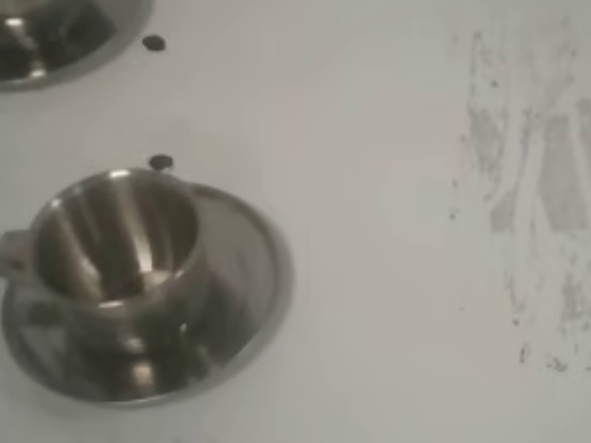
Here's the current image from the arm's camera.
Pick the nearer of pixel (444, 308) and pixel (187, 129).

pixel (444, 308)

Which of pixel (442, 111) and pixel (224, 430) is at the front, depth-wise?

pixel (224, 430)

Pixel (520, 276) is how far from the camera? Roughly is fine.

0.46 metres

